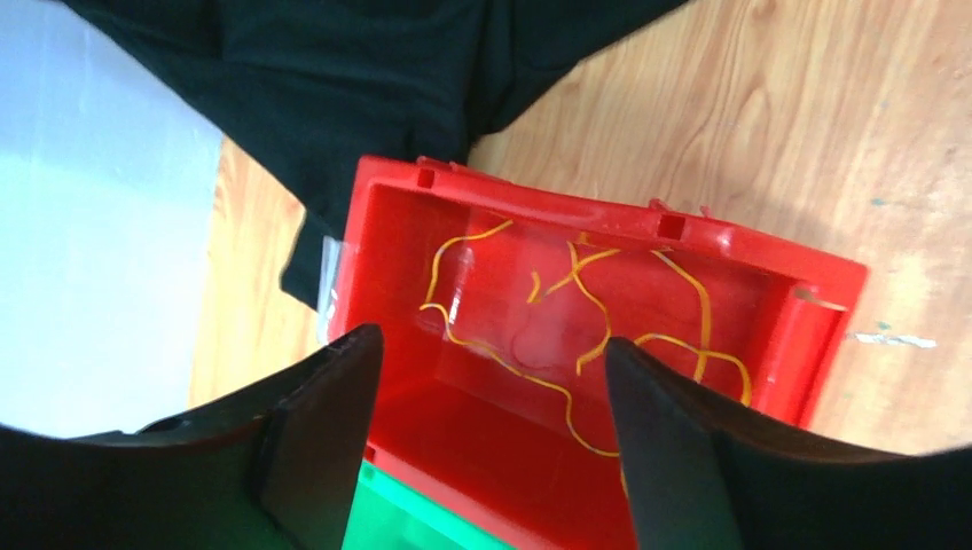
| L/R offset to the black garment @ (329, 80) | 67 millimetres left. |
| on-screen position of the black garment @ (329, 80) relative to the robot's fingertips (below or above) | Above. |
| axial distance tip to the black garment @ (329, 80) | 103 millimetres. |
